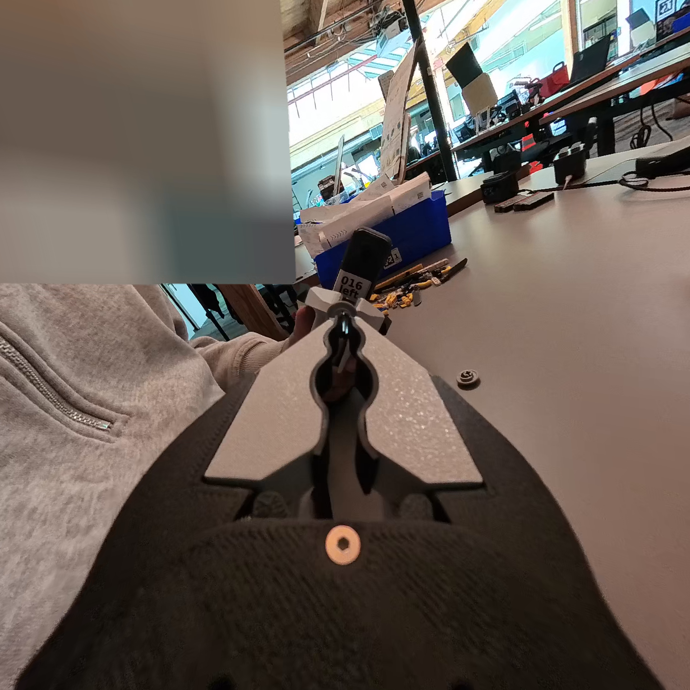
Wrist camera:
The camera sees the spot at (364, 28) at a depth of 4.9 m.
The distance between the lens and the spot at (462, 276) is 0.4 m.
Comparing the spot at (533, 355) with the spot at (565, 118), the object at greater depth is the spot at (565, 118).
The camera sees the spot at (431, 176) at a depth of 4.3 m.
